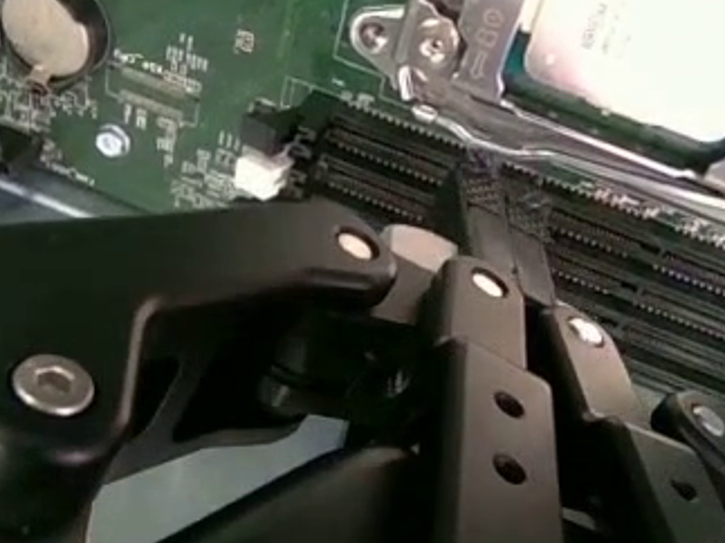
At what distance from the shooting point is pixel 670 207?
17.1 cm

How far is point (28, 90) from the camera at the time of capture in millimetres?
205

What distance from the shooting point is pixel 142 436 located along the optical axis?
95 millimetres

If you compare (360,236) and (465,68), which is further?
(465,68)

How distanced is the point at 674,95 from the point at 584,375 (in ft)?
0.207

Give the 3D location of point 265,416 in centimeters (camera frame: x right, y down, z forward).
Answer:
(-1.2, 1.8, 10.9)

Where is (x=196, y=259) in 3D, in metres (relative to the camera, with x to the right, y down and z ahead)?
(-0.017, -0.001, 0.095)

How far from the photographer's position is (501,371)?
0.318ft

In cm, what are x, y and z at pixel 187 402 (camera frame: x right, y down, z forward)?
(-1.9, 1.5, 10.1)

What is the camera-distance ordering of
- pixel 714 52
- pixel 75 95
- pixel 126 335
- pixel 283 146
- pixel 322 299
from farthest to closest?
pixel 75 95, pixel 283 146, pixel 714 52, pixel 322 299, pixel 126 335

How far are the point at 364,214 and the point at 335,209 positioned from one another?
2.86 inches

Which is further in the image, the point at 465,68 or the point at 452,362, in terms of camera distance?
the point at 465,68

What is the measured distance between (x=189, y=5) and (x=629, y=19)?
86 mm

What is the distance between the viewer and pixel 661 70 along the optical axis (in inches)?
5.84

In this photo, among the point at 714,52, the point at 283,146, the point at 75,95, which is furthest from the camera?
the point at 75,95

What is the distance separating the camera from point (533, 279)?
132 mm

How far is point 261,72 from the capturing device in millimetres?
183

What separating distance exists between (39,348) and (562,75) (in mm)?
108

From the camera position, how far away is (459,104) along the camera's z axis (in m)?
0.169

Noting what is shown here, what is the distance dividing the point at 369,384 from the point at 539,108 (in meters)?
0.076

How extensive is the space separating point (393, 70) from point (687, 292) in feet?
0.244

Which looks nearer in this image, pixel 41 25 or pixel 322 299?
pixel 322 299

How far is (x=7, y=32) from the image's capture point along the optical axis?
19.0 centimetres
